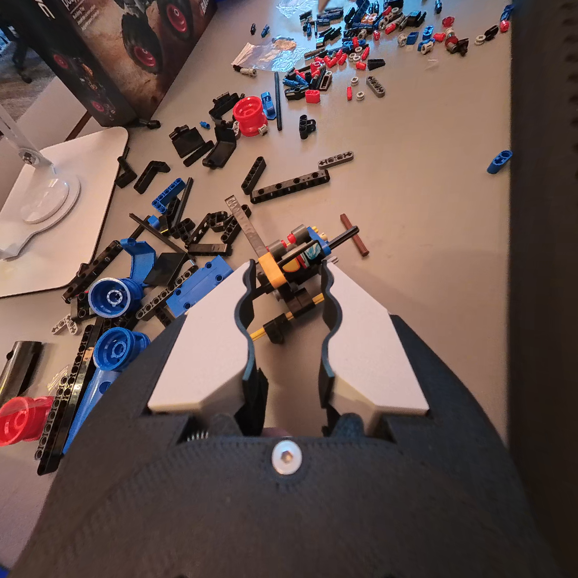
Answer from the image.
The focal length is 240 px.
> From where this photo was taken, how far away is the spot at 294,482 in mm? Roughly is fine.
46 mm
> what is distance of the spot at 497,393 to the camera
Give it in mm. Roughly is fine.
130 mm
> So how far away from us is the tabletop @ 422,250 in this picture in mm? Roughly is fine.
168 mm
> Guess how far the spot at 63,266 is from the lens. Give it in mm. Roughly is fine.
241 mm
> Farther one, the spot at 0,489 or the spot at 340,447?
the spot at 0,489
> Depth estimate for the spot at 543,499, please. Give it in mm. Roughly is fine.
103 mm
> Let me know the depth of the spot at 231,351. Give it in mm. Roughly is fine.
78 mm
